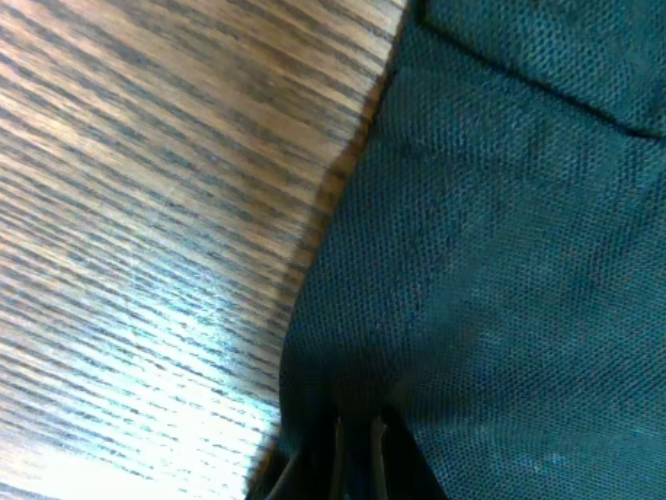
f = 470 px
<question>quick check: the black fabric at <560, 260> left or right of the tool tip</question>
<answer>right</answer>
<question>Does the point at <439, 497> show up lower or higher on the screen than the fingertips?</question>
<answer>lower</answer>
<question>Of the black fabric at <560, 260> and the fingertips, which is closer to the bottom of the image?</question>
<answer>the fingertips</answer>
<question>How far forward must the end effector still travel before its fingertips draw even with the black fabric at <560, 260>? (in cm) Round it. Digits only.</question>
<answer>1</answer>
